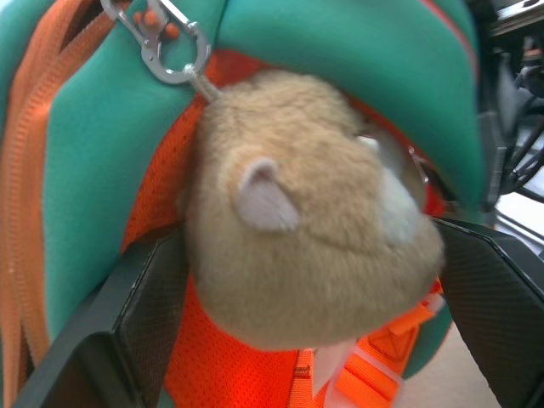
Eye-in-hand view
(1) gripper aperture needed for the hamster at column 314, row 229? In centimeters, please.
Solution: Close to 5.2 centimeters.
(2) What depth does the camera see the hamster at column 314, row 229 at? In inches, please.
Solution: 2.8 inches from the camera.
